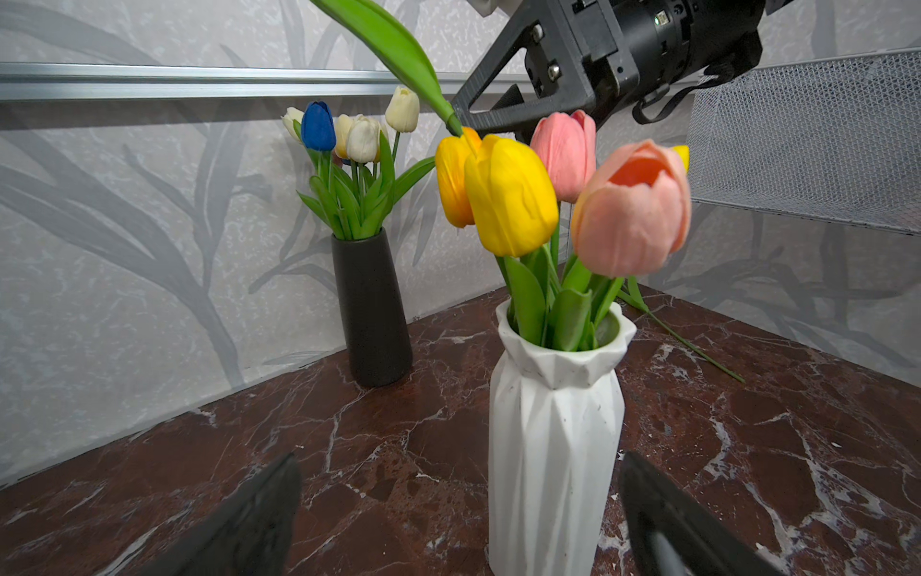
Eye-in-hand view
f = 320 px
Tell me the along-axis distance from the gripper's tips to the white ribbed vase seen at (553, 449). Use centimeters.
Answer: 5cm from the fingertips.
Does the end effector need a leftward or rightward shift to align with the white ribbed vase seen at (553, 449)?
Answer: Confirmed: right.
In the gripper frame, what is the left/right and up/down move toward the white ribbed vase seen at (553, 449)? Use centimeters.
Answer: Shift 5cm right and 6cm down.
